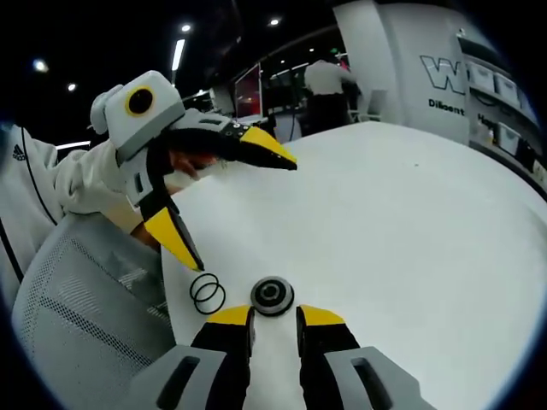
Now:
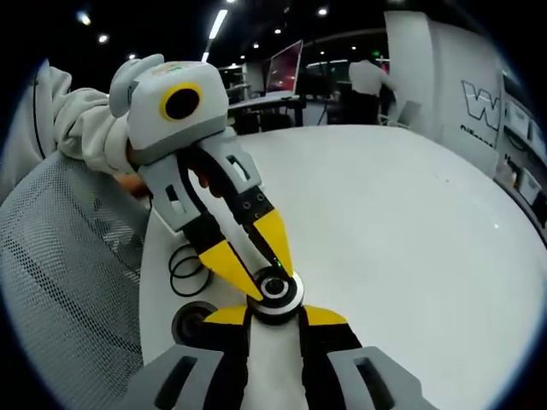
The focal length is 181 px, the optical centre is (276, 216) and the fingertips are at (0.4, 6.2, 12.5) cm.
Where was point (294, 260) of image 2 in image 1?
[284, 267]
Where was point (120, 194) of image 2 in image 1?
[127, 239]
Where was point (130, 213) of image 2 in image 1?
[140, 255]
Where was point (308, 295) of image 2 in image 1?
[301, 297]
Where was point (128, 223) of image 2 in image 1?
[141, 265]
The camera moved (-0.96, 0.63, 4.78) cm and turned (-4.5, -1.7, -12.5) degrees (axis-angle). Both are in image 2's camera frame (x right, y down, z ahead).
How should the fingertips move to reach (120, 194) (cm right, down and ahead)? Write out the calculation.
In image 1: (127, 239)
Lens distortion: too large to triangulate
Depth by eye ≈ 19.7 cm
Right of the camera ≈ -23.5 cm
Down from the camera ≈ -3.4 cm
From the fingertips = (right, down, depth) − fingertips = (-23.5, -3.4, 19.7) − (0.4, 6.2, 12.5) = (-23.9, -9.6, 7.2) cm
Between the fingers? no
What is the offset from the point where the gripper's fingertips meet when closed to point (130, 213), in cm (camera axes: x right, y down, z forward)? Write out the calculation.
In image 1: (140, 255)
Lens distortion: too large to triangulate
Depth by eye ≈ 20.9 cm
Right of the camera ≈ -22.1 cm
Down from the camera ≈ -0.6 cm
From the fingertips = (right, down, depth) − fingertips = (-22.1, -0.6, 20.9) − (0.4, 6.2, 12.5) = (-22.5, -6.8, 8.4) cm
Between the fingers? no
